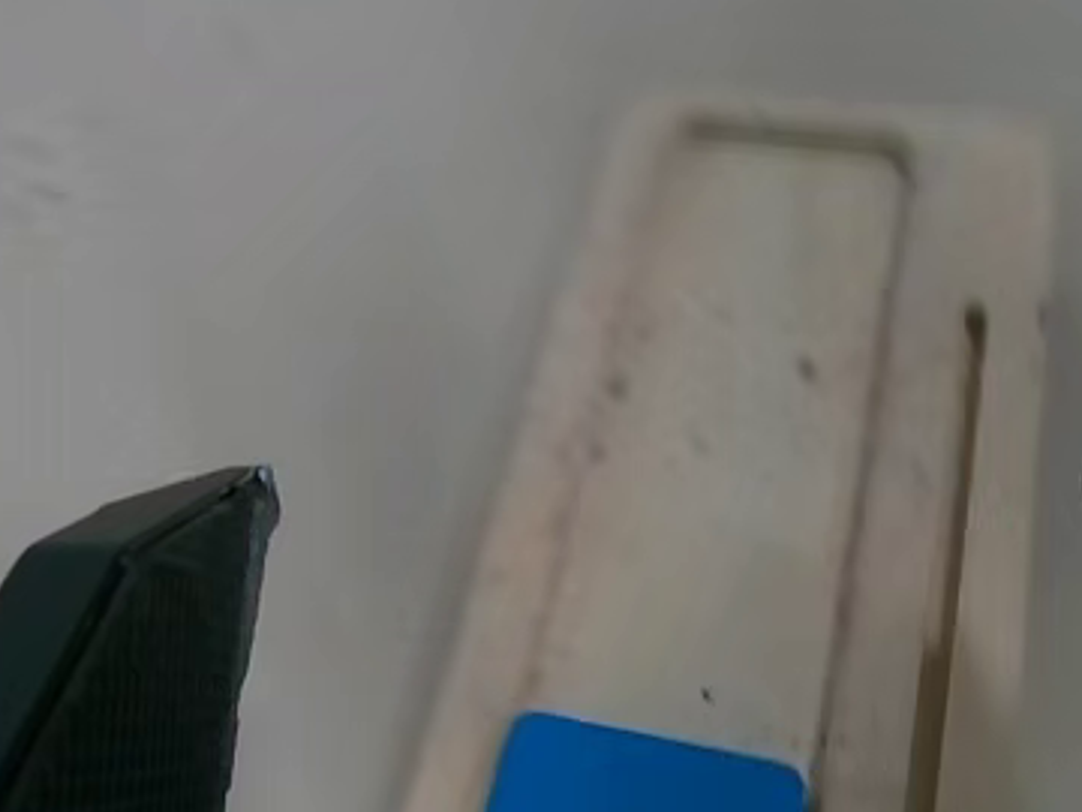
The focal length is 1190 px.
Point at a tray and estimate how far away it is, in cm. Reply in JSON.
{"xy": [749, 130], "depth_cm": 16.7}
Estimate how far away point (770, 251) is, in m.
0.157
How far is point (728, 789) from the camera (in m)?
0.114
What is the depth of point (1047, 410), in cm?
13.9
